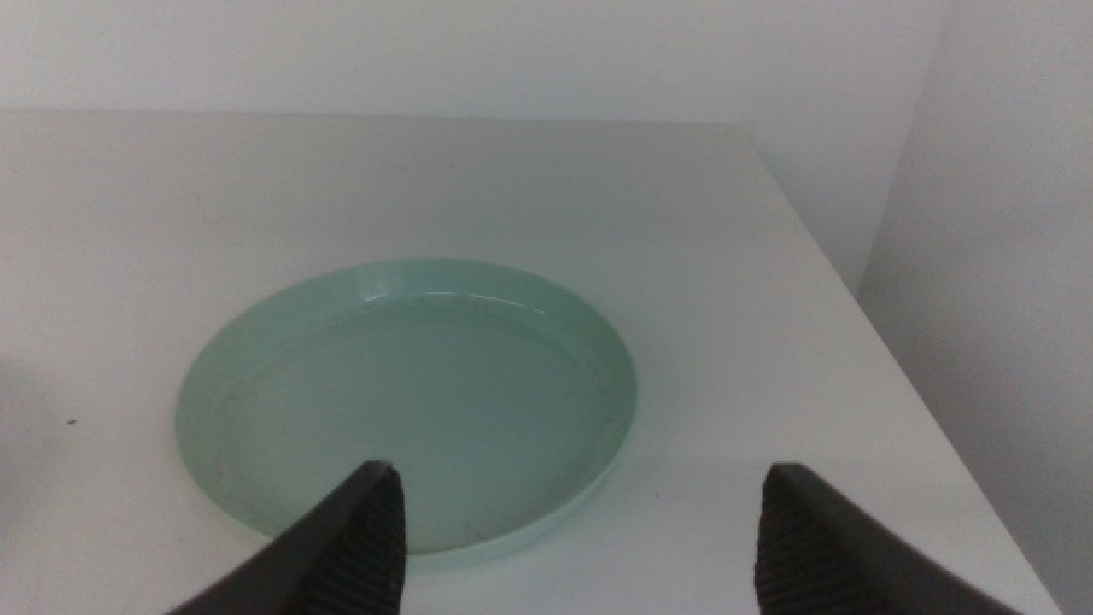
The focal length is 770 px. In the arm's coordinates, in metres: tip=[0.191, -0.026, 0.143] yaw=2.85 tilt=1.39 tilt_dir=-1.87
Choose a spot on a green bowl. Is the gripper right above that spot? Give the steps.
Green bowl: at (410, 397)
Where the gripper would land: below the image
Gap right in the image ~ -0.065 m
Gap up in the image ~ 0.188 m
Image right, in the arm's axes = (cos(yaw), sin(yaw)) = (cos(2.85), sin(2.85)) = (-0.958, 0.287)
Image up, in the arm's axes = (-sin(yaw), cos(yaw)) = (-0.287, -0.958)
Move = gap right * image right + gap up * image up = -0.065 * (-0.958, 0.287) + 0.188 * (-0.287, -0.958) = (0.008, -0.199) m
New position = tip + move = (0.191, -0.026) + (0.008, -0.199) = (0.199, -0.225) m
Length of the move = sqrt(0.008**2 + (-0.199)**2) = 0.199 m
Lined up (within 0.02 m)? 0.199 >= 0.02, so no
